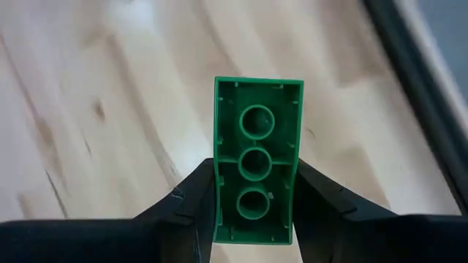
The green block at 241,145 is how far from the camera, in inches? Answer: 3.9 in
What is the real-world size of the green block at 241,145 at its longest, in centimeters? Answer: 6.6 cm
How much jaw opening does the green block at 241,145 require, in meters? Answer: 0.032 m
